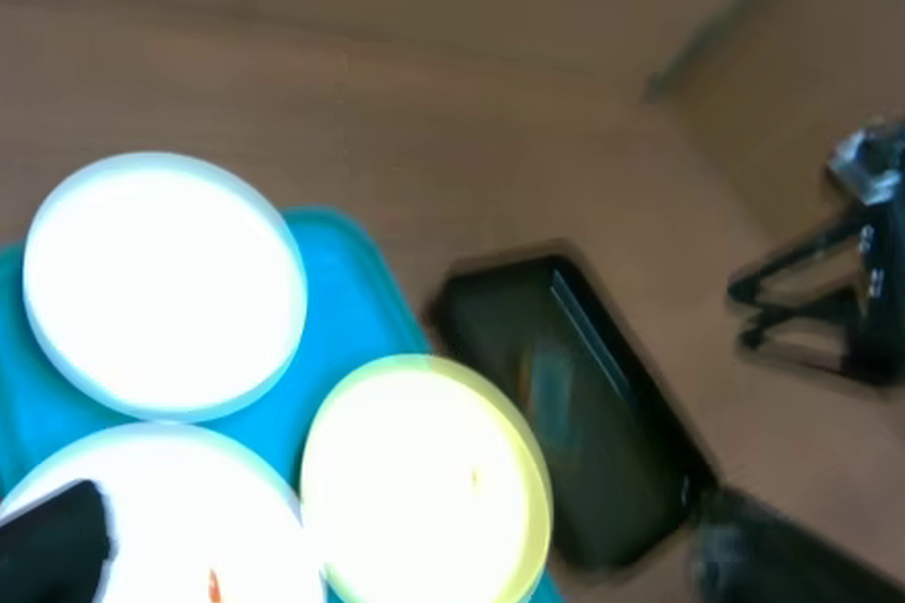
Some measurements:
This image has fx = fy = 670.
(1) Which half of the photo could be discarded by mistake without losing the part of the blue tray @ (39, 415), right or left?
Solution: right
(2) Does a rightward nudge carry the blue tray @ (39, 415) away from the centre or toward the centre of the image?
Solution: toward the centre
